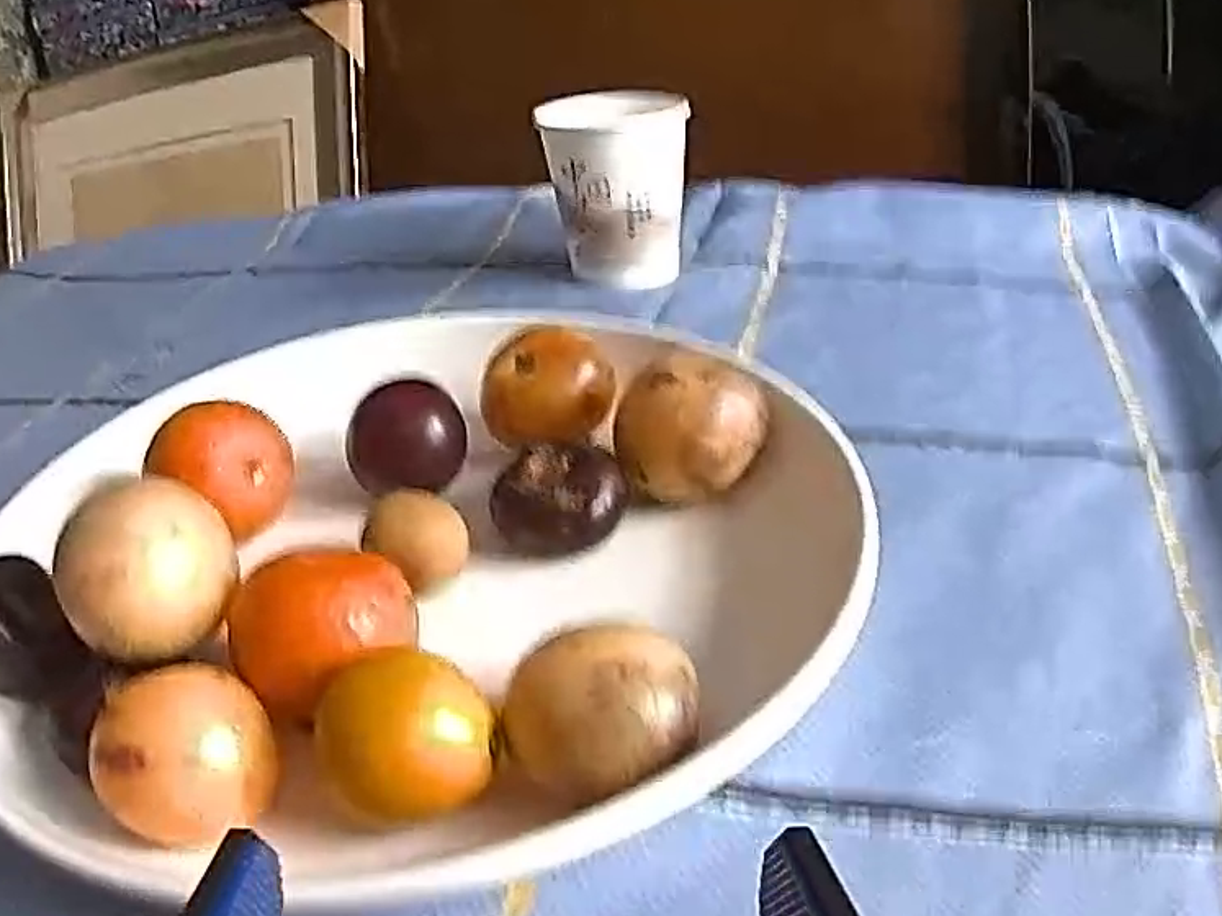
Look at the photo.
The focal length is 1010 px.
The orange-yellow fruit at (404,730) measures 35 millimetres across.
The dark fruit at (560,501) is approximately 38 millimetres in width.
The Euclidean distance from the white oval plate at (759,581) to the dark fruit at (560,501) measures 58 millimetres.
The distance from the camera to the paper cup at (614,146) is 417 millimetres.
Out of the orange-yellow fruit at (404,730) and the dark fruit at (560,501), closest to the camera is the orange-yellow fruit.
